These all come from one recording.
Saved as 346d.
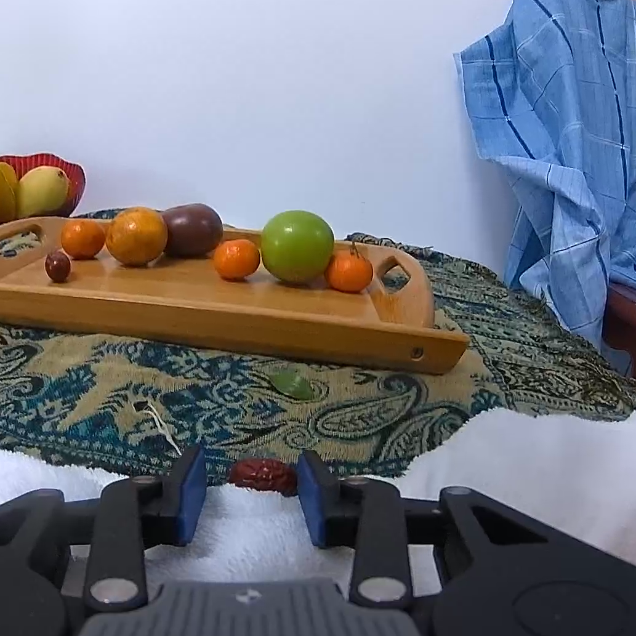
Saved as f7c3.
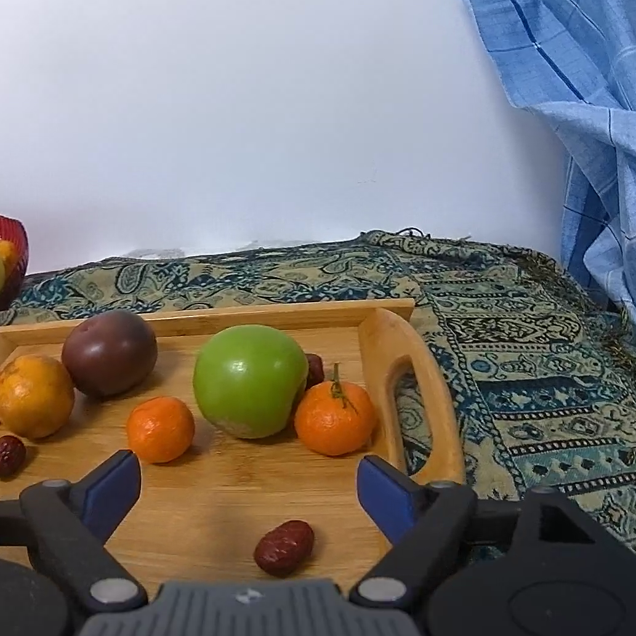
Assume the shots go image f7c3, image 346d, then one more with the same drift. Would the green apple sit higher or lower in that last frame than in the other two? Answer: higher
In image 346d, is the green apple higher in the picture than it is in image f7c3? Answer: yes
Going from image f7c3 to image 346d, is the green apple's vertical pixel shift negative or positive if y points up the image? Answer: positive
